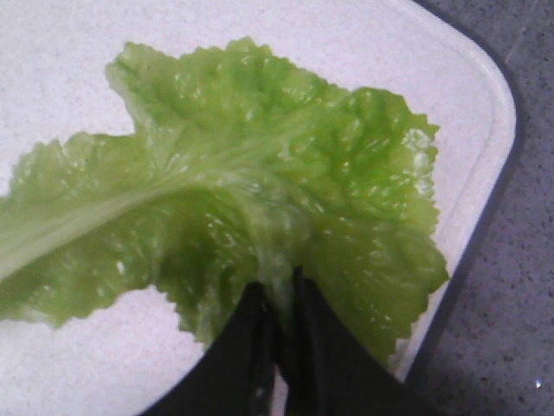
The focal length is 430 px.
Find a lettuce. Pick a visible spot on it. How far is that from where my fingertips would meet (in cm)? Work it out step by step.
Where the fingertips would meet: pixel (285, 315), depth ≈ 11.7 cm
Lettuce: pixel (256, 169), depth ≈ 13.2 cm
Ahead = object depth - fingertip depth = 13.2 - 11.7 = 1.5 cm
Right of the fingertips ≈ -0.9 cm
Down from the fingertips ≈ -4.1 cm
Total distance = sqrt(ahead^2 + right^2 + down^2) = sqrt(1.5^2 + (-0.9)^2 + (-4.1)^2) = 4.5 cm
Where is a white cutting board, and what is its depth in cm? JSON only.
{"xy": [112, 361], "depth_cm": 12.5}
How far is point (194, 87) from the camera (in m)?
0.146
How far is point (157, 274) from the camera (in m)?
0.126
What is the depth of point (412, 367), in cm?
14.2
